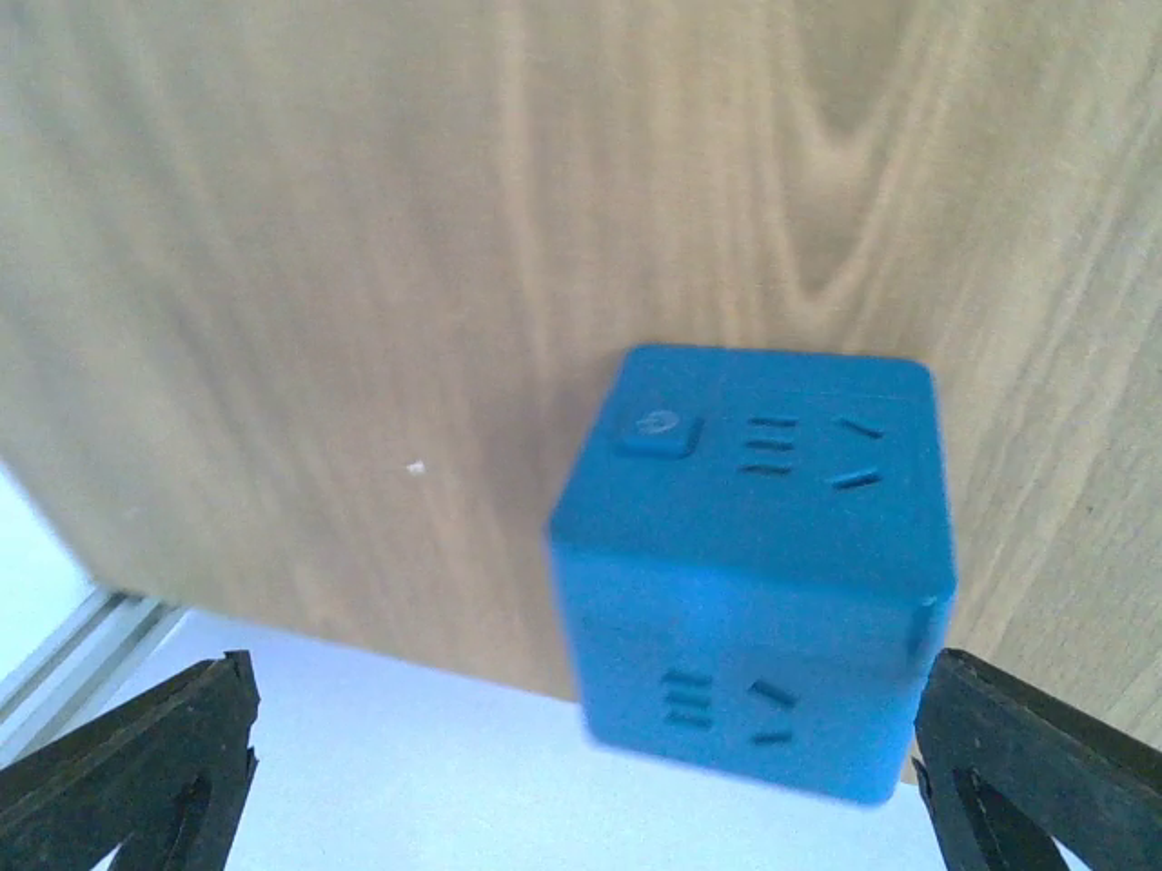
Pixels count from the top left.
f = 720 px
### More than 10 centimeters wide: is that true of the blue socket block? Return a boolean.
false

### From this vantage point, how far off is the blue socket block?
The distance between the lens and the blue socket block is 10.5 centimeters.

